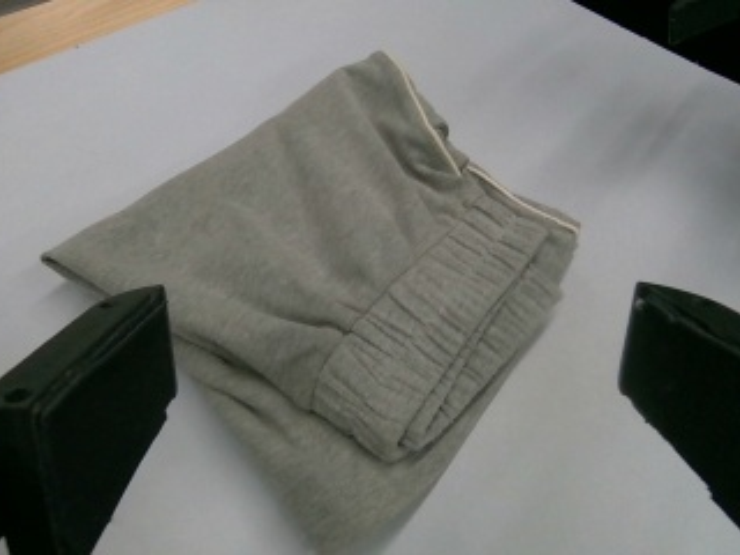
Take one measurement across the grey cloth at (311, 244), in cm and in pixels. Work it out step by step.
True size ≈ 19.8 cm
Endpoints: (222, 150), (475, 417)
Size in the image = √((475 − 222)² + (417 − 150)²) = 368 px
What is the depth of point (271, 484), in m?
0.196
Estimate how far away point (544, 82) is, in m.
0.399
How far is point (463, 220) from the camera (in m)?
0.268
